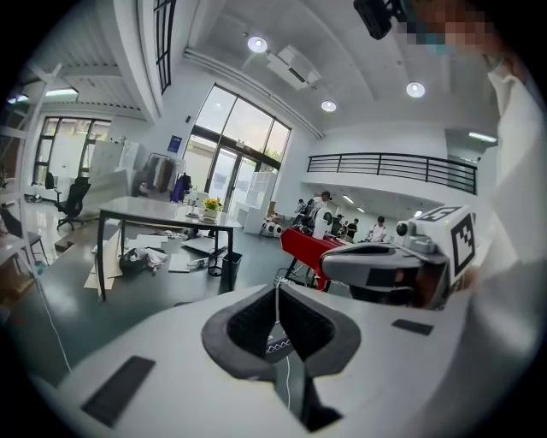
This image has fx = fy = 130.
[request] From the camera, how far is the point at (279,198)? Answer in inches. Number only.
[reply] 212.4
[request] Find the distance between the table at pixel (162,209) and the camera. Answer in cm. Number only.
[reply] 91.6
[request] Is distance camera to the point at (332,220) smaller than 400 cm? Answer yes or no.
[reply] Yes
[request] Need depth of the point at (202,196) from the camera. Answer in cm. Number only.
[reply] 369.2
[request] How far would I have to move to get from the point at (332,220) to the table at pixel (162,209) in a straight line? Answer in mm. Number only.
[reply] 1992
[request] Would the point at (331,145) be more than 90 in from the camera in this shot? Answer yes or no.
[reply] Yes
